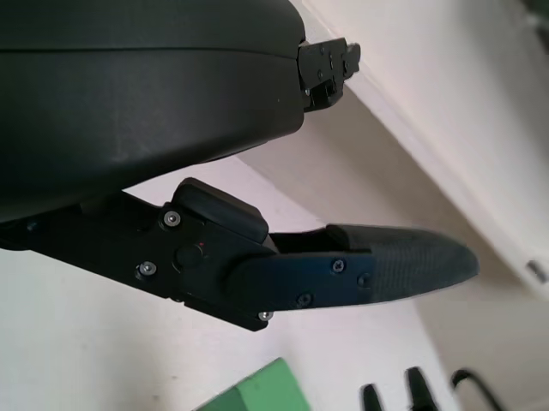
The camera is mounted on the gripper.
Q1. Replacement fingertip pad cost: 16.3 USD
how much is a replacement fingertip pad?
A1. A replacement fingertip pad costs 16.3 USD.

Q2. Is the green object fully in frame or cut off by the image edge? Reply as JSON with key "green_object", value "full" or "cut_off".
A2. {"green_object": "cut_off"}

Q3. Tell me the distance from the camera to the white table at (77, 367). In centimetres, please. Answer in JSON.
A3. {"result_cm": 24.8}

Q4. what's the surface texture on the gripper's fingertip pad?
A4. The fingertip pad has a fine ribbed or grid-like texture.

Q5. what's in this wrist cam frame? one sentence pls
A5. A black robotic gripper finger with visible screws is seen close up over a white surface, with part of a green object at the bottom edge and a blurry background.

